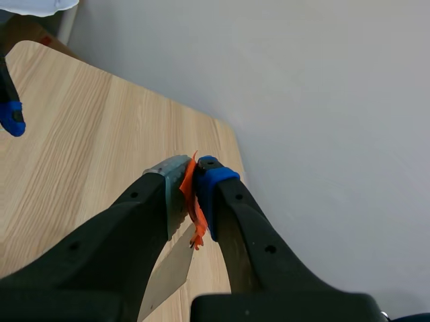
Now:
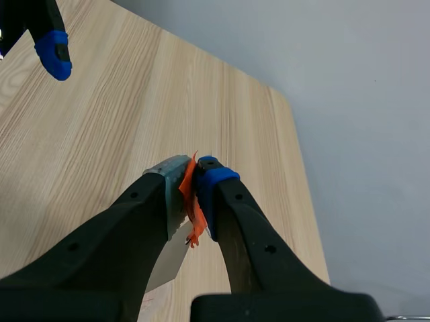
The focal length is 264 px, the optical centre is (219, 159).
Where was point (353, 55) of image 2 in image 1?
[279, 89]
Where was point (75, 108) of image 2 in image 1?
[30, 152]
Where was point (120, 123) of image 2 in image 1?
[73, 162]
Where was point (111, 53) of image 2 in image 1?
[64, 100]
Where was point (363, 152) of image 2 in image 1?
[301, 170]
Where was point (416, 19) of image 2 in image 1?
[321, 61]
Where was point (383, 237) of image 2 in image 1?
[330, 244]
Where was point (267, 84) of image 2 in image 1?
[213, 116]
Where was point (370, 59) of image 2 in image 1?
[293, 92]
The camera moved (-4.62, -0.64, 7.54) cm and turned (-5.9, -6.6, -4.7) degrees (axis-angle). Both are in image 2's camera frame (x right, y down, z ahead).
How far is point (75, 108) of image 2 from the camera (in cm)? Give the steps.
In image 1: (30, 152)
Lens distortion: small
Corrected for the turn = (30, 152) rotated by (5.9, 6.6, 4.7) degrees = (73, 113)
Parallax in y = 113 - 108 = 5 px, too small to triangulate
Estimated depth ~ 38.9 cm
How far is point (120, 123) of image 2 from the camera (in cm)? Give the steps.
In image 1: (73, 162)
Lens distortion: small
Corrected for the turn = (73, 162) rotated by (5.9, 6.6, 4.7) degrees = (111, 125)
Parallax in x = 111 - 120 = -9 px, too small to triangulate
Estimated depth ~ 41.6 cm
